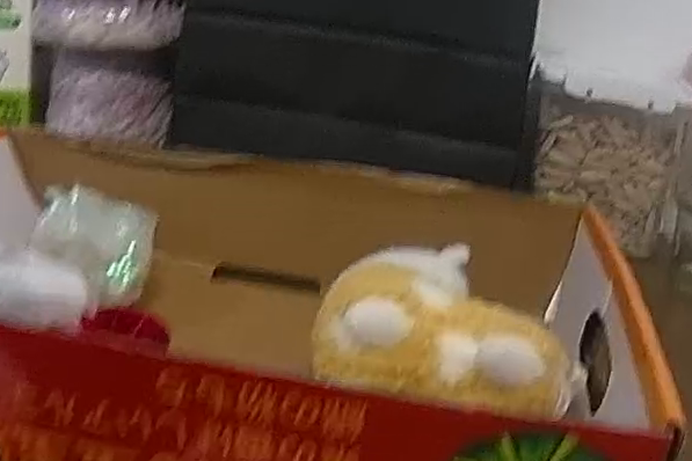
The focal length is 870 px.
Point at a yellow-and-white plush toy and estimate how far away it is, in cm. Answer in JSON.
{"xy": [400, 321], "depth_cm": 31.7}
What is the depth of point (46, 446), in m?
0.256
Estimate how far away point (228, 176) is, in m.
0.448
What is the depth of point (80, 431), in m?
0.250
